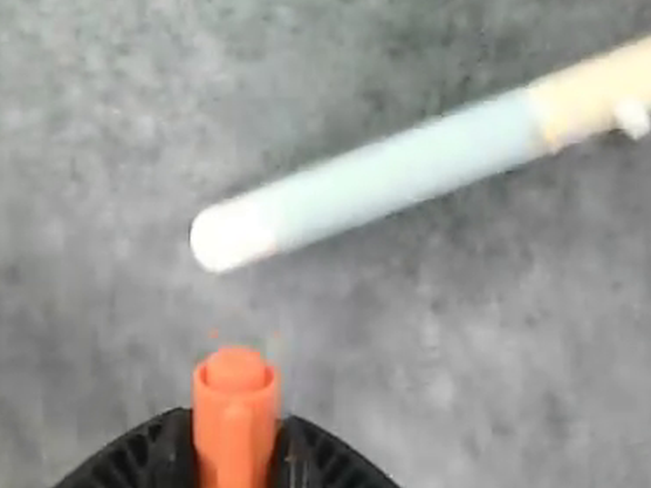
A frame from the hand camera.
The distance between the camera and the point at x=49, y=129 comes out to 148mm.
Along the camera's viewing axis, the point at x=306, y=389 is 165mm out.
The point at x=332, y=232 appears at a camera distance of 152mm.
Measured from the camera, the point at x=356, y=28 is 144mm away.
The range from the camera to the point at x=95, y=105 is 147mm.
